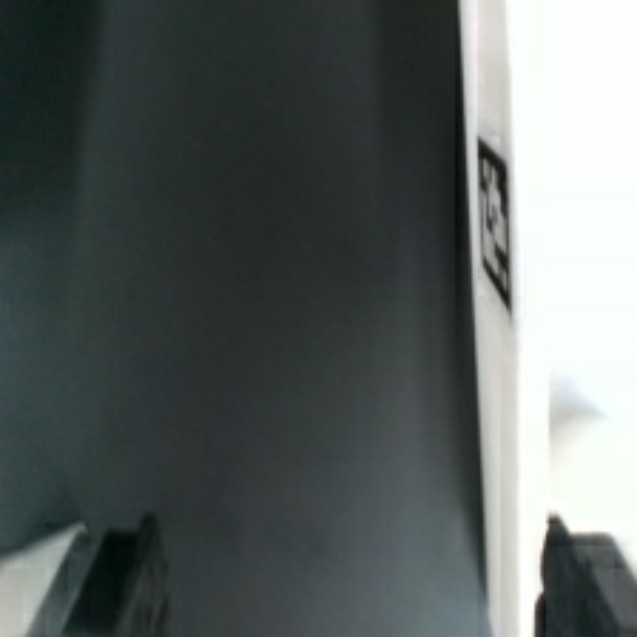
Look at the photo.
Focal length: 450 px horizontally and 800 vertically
Please estimate how far point column 112, row 280 lies from the point at column 493, row 228.
104 mm.
What's the range from the camera to point column 300, row 419?
138 mm.
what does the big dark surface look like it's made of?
hard to tell, it's just smooth, dark and blurry
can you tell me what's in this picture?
a big dark grey surface fills most of the view, with a white strip carrying a black and white square marker on the right, a bright washed-out area beyond it, and parts of the gripper at the bottom corners.
Is point column 200, row 197 more distant from the camera than 60 mm?
Yes.
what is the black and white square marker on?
the white vertical strip
